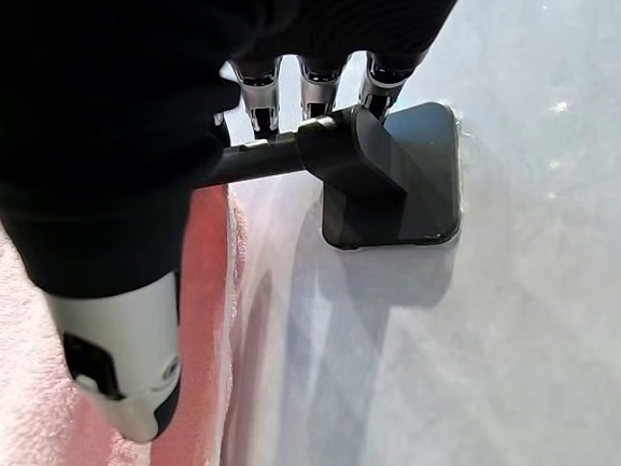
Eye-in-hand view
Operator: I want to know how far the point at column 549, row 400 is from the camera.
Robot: Around 14.9 centimeters.
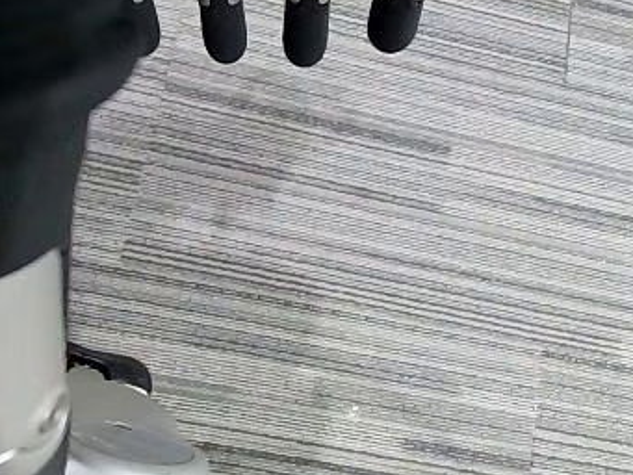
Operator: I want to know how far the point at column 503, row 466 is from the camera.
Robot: Around 61.9 centimeters.
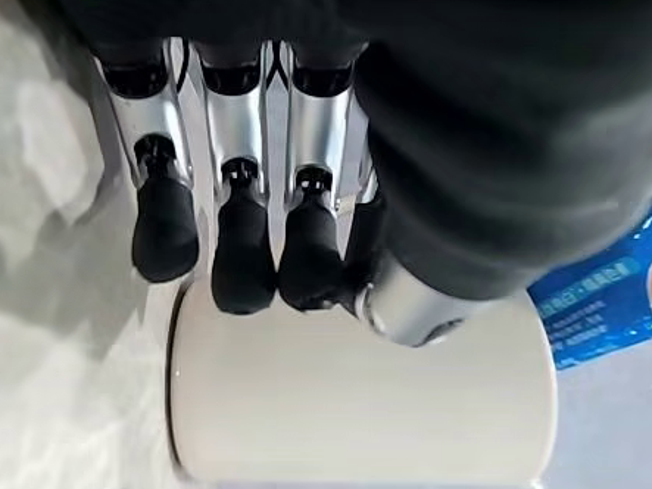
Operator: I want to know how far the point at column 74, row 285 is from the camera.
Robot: Around 9.7 centimeters.
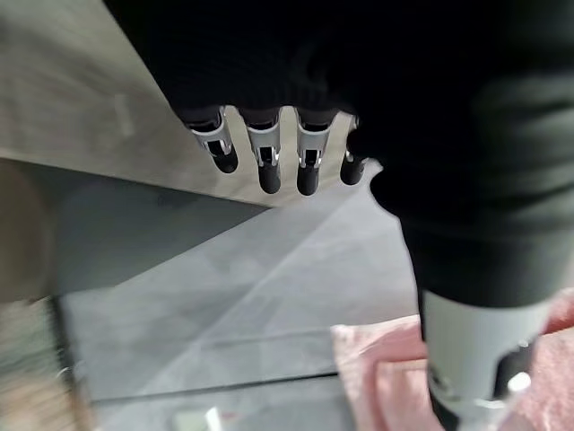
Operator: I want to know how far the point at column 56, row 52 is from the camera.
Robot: Around 7.8 centimeters.
